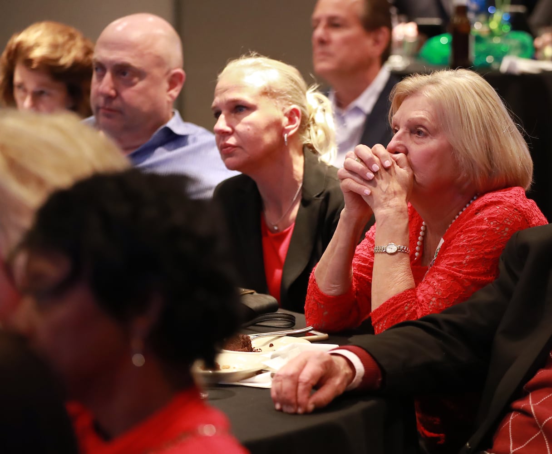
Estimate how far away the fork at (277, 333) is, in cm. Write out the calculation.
Endpoints: (249, 337), (313, 329)
Real size ≈ 12.5 cm
Size in pixels = √((313 - 249)² + (337 - 329)²) = 64 px
Focal length ≈ 3150 px
Depth = focal length · real size / size in pixels = 3150 · 12.5 / 64 = 615.2 cm
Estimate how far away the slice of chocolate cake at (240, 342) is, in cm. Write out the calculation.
Endpoints: (223, 347), (254, 350)
Real size ≈ 5.9 cm
Size in pixels = √((254 - 223)² + (350 - 347)²) = 31 px
Depth = focal length · real size / size in pixels = 3150 · 5.9 / 31 = 599.5 cm
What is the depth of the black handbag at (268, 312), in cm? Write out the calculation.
Endpoints: (243, 318), (295, 318)
Real size ≈ 10.2 cm
Size in pixels = 295 - 243 = 52 px
Depth = focal length · real size / size in pixels = 3150 · 10.2 / 52 = 617.9 cm
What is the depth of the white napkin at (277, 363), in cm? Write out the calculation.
Endpoints: (228, 384), (337, 346)
Real size ≈ 21.8 cm
Size in pixels = √((337 - 228)² + (384 - 346)²) = 115 px
Depth = focal length · real size / size in pixels = 3150 · 21.8 / 115 = 597.1 cm
